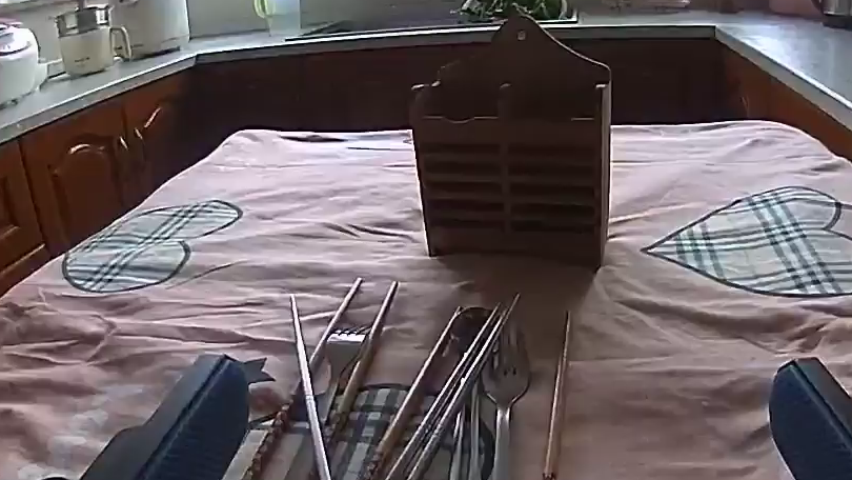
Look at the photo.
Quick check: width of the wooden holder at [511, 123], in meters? 0.149 m
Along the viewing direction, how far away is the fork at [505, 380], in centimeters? 36.0 cm
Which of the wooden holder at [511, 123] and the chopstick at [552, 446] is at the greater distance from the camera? the wooden holder
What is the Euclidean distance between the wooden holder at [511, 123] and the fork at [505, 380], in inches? 7.6 in
